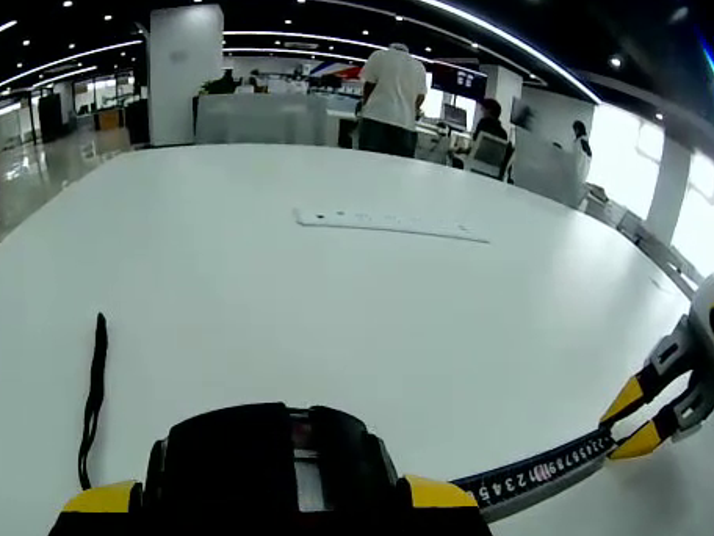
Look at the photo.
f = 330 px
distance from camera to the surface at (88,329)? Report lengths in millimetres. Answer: 184 millimetres
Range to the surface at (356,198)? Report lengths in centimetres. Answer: 53 centimetres
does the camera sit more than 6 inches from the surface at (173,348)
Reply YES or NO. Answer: YES
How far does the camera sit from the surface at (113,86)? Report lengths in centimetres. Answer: 399 centimetres
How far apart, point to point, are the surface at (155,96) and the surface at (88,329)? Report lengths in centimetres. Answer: 535 centimetres
